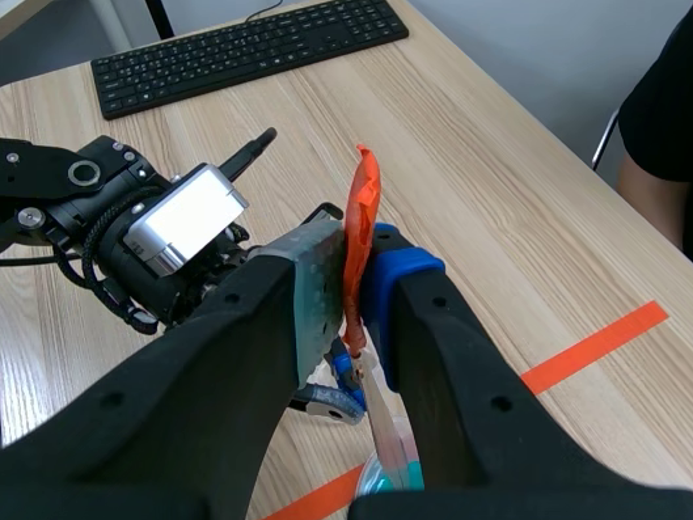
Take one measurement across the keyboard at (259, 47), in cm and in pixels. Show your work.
Actual size ≈ 41.7 cm
Opposite edges: (97, 91), (395, 12)
Size in pixels = √((395 - 97)² + (91 - 12)²) = 308 px
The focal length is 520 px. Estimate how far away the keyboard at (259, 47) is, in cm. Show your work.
Depth = focal length × actual size / size in pixels = 520 × 41.7 / 308 = 70.4 cm
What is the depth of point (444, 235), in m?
0.522
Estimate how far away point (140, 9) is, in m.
0.995
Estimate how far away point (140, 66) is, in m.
0.673
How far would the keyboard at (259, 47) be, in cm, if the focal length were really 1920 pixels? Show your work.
Depth = focal length × actual size / size in pixels = 1920 × 41.7 / 308 = 259.9 cm
